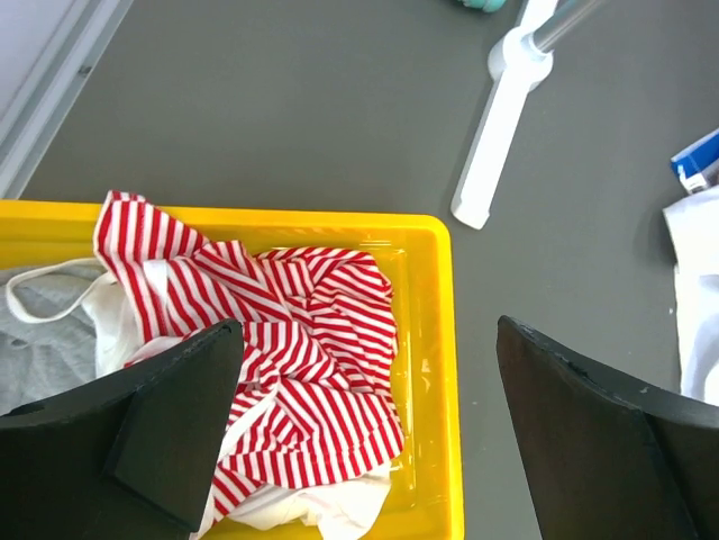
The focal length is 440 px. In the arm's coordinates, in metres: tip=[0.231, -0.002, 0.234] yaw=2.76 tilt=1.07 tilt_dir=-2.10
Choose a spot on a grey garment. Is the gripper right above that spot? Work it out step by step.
Grey garment: at (48, 357)
Where the gripper would land: (314, 339)
Offset right in the picture ≈ -0.168 m
Offset up in the picture ≈ -0.013 m
Picture right, in the arm's axes = (cos(yaw), sin(yaw)) = (cos(2.76), sin(2.76)) = (-0.928, 0.372)
Picture up, in the arm's axes = (-sin(yaw), cos(yaw)) = (-0.372, -0.928)
Move = offset right · picture right + offset up · picture up = -0.168 · (-0.928, 0.372) + (-0.013) · (-0.372, -0.928) = (0.161, -0.050) m
New position = tip + move = (0.231, -0.002) + (0.161, -0.050) = (0.392, -0.052) m
Distance to move = √(0.161² + (-0.050)²) = 0.169 m
Lined up (within 0.02 m)? 0.169 ≥ 0.02, so no
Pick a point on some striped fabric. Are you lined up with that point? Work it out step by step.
Striped fabric: at (312, 308)
Where the gripper would land: (314, 339)
Offset right in the picture ≈ 0.005 m
Offset up in the picture ≈ 0.023 m
Picture right, in the arm's axes = (cos(yaw), sin(yaw)) = (cos(2.76), sin(2.76)) = (-0.928, 0.372)
Picture up, in the arm's axes = (-sin(yaw), cos(yaw)) = (-0.372, -0.928)
Move = offset right · picture right + offset up · picture up = 0.005 · (-0.928, 0.372) + 0.023 · (-0.372, -0.928) = (-0.013, -0.019) m
New position = tip + move = (0.231, -0.002) + (-0.013, -0.019) = (0.218, -0.021) m
Distance to move = √((-0.013)² + (-0.019)²) = 0.023 m
Lined up (within 0.02 m)? 0.023 ≥ 0.02, so no
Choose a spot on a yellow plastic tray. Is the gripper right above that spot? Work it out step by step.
Yellow plastic tray: at (41, 233)
Where the gripper would land: (314, 339)
Offset right in the picture ≈ -0.186 m
Offset up in the picture ≈ 0.072 m
Picture right, in the arm's axes = (cos(yaw), sin(yaw)) = (cos(2.76), sin(2.76)) = (-0.928, 0.372)
Picture up, in the arm's axes = (-sin(yaw), cos(yaw)) = (-0.372, -0.928)
Move = offset right · picture right + offset up · picture up = -0.186 · (-0.928, 0.372) + 0.072 · (-0.372, -0.928) = (0.146, -0.136) m
New position = tip + move = (0.231, -0.002) + (0.146, -0.136) = (0.377, -0.138) m
Distance to move = √(0.146² + (-0.136)²) = 0.200 m
Lined up (within 0.02 m)? 0.200 ≥ 0.02, so no
